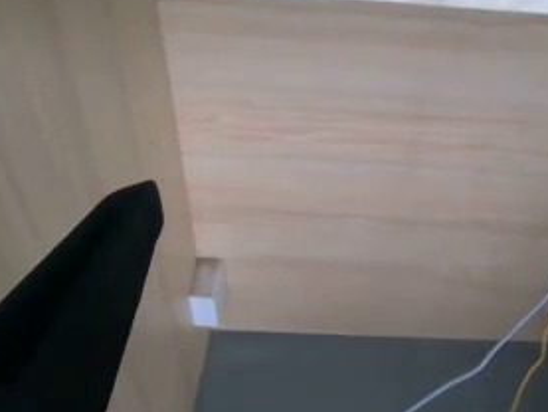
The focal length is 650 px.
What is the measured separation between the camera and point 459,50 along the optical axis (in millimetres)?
849

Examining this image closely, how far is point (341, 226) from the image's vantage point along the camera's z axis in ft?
3.59

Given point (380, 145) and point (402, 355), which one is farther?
point (402, 355)

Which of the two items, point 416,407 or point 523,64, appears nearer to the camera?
point 523,64

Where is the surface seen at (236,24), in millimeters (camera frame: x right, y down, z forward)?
(-42, -225, 855)

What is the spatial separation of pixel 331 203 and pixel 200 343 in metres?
0.38

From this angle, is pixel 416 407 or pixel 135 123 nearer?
pixel 135 123

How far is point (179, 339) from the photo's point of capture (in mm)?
1070

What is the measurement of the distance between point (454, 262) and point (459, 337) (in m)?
0.23

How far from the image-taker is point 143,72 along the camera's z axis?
0.80 m

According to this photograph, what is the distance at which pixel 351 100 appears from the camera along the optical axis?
91.8cm

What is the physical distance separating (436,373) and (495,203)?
1.280 ft

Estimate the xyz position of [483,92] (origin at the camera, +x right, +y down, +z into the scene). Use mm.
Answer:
(291, -156, 889)

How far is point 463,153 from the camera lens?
965mm

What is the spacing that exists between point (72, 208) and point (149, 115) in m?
0.26

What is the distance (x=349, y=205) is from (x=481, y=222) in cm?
22.2

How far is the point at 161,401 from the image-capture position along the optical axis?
3.191 feet

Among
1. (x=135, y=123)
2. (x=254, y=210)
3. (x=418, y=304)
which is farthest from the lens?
(x=418, y=304)

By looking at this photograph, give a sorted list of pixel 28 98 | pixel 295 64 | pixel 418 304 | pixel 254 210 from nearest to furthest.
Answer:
pixel 28 98
pixel 295 64
pixel 254 210
pixel 418 304

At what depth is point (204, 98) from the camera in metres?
0.94

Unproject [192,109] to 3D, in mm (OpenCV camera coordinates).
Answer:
(-107, -131, 953)

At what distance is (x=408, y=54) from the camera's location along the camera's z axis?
0.86m

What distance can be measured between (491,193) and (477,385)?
41.5 centimetres
